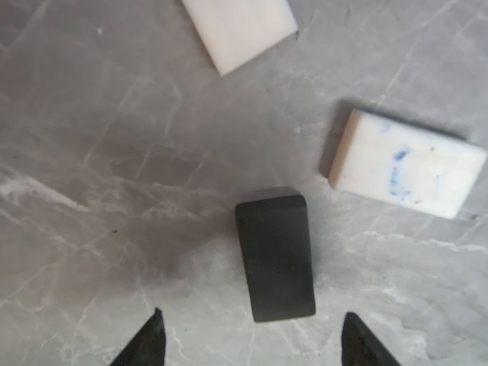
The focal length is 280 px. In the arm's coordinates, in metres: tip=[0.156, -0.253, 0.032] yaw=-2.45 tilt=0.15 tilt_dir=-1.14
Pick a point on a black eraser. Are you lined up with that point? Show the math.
Black eraser: pixel (273, 257)
Spot straight below the gripper: (255, 305)
Offset right in the image: about 0.006 m
Offset up in the image: about 0.020 m
Image right, in the arm's axes = (cos(yaw), sin(yaw)) = (cos(-2.45), sin(-2.45)) = (-0.770, -0.638)
Image up, in the arm's axes = (-sin(yaw), cos(yaw)) = (0.638, -0.770)
Move = offset right * image right + offset up * image up = 0.006 * (-0.770, -0.638) + 0.020 * (0.638, -0.770) = (0.008, -0.019) m
New position = tip + move = (0.156, -0.253) + (0.008, -0.019) = (0.164, -0.272) m
Length of the move = sqrt(0.008^2 + (-0.019)^2) = 0.021 m
Lined up (within 0.02 m)? 0.021 >= 0.02, so no
